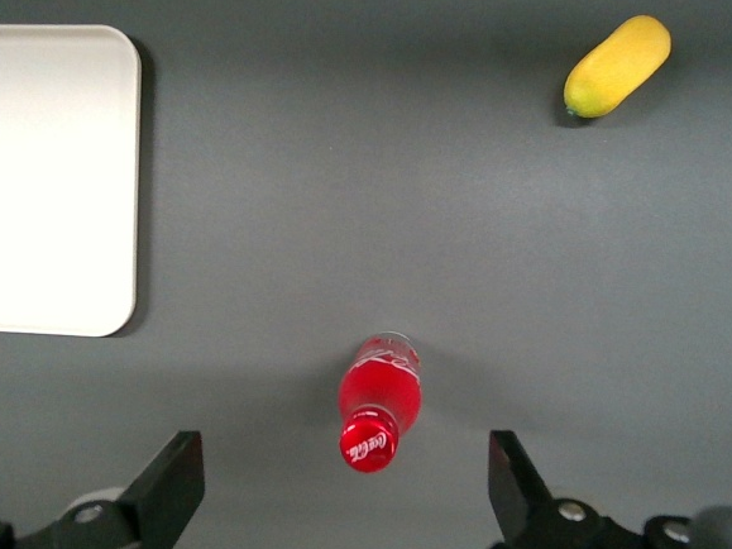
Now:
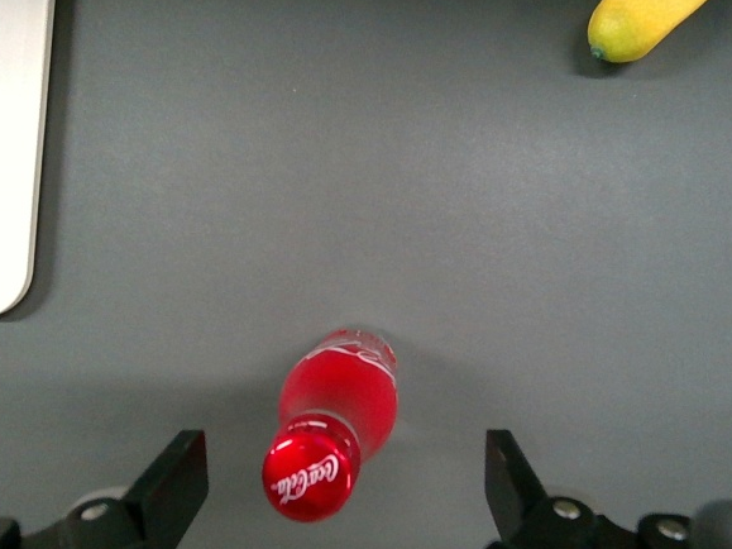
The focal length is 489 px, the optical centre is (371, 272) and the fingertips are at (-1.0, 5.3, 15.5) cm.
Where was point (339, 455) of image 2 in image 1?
[386, 432]
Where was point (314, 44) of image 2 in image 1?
[344, 110]
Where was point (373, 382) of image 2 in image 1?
[404, 383]
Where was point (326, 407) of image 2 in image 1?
[376, 402]
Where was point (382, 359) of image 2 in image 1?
[409, 364]
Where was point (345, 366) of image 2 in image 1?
[384, 372]
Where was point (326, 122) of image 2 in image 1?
[356, 172]
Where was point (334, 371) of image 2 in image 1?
[377, 376]
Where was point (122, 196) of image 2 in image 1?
[199, 237]
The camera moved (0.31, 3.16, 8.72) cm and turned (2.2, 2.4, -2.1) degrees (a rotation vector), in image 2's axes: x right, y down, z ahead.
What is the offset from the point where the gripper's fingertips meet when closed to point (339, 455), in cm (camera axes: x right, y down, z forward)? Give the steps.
Same point in image 1: (386, 432)
Lens distortion: small
Corrected for the turn = (386, 432) rotated by (-2.2, -2.4, 2.1) degrees = (359, 453)
Disparity in x = 359 - 339 = 20 px
Pixels from centre = 359 - 371 = -12 px
Depth = (focal length · move right - pixels from centre · move ahead) / disparity = (489 · 0.31 - (-12) · 8.72) / 20 = (151.59 - (-104.64)) / 20 = 256.23 / 20 = 12.8 cm
Right of the camera = (x - centre x) · depth / focal length = (339 - 371) · 12.8 / 489 = -0.8 cm
Down from the camera = (y - centre y) · depth / focal length = (455 - 272) · 12.8 / 489 = 4.8 cm
Offset = (right, down, depth) - fingertips = (-0.8, 4.8, 12.8) - (-1.0, 5.3, 15.5) = (0.2, -0.5, -2.7) cm
Would closing now pinch that exact spot? maybe
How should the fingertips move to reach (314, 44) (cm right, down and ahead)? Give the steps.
Same point in image 1: (344, 110)
Lens distortion: small
Corrected for the turn = (344, 110) rotated by (-2.2, -2.4, 2.1) degrees = (329, 129)
Disparity in y = 129 - 44 = 85 px
Pixels from centre = 129 - 272 = -143 px
Depth = (focal length · move down - pixels from centre · move ahead) / disparity = (489 · 3.16 - (-143) · 8.72) / 85 = (1545.24 - (-1246.96)) / 85 = 2792.2 / 85 = 32.8 cm
Right of the camera = (x - centre x) · depth / focal length = (314 - 371) · 32.8 / 489 = -3.8 cm
Down from the camera = (y - centre y) · depth / focal length = (44 - 272) · 32.8 / 489 = -15.3 cm
Offset = (right, down, depth) - fingertips = (-3.8, -15.3, 32.8) - (-1.0, 5.3, 15.5) = (-2.8, -20.6, 17.3) cm
Would closing now pinch that exact spot? no
